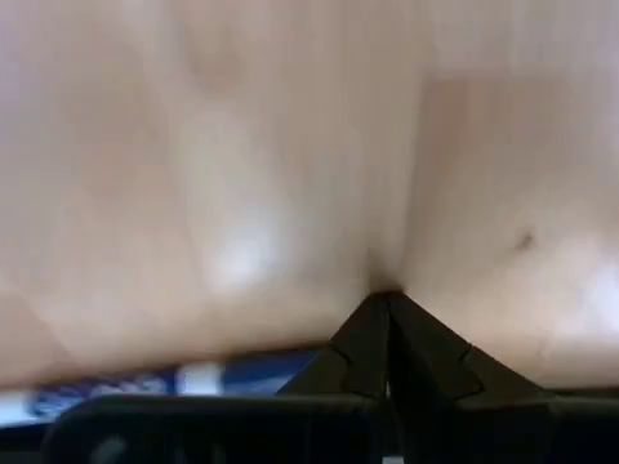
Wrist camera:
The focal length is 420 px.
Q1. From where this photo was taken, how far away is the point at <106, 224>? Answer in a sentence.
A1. In this image, the depth of the point at <106, 224> is roughly 85 millimeters.

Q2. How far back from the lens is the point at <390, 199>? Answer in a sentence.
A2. Looking through the camera, the point at <390, 199> is about 82 millimeters away.

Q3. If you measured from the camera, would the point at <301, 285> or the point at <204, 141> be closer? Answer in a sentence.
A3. Between the point at <301, 285> and the point at <204, 141>, the one closer to the camera is the point at <204, 141>.

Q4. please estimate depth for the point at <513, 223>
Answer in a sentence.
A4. From the lens, the point at <513, 223> is about 87 millimeters away.

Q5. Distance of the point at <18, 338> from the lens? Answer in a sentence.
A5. The point at <18, 338> lies at roughly 108 millimeters from the camera.

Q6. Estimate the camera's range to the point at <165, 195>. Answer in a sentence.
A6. Seen from the camera, the point at <165, 195> lies at a depth of 81 millimeters.

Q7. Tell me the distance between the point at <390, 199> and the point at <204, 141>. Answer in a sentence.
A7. The point at <204, 141> lies at a distance from the point at <390, 199> of about 36 millimeters.

